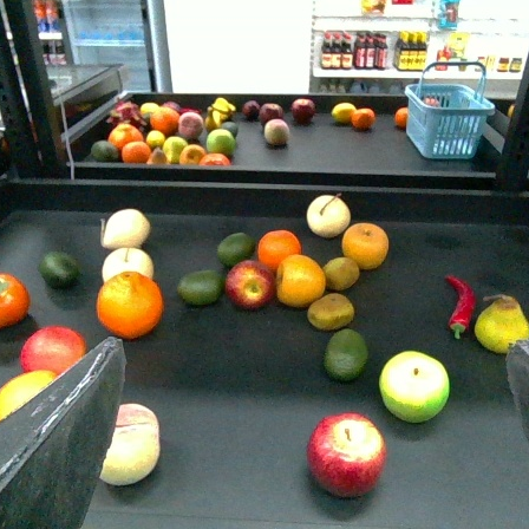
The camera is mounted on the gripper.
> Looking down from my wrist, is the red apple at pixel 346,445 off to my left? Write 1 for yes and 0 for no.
0
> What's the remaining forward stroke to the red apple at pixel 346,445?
0.248 m
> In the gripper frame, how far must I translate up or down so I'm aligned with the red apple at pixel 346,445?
0.353 m down
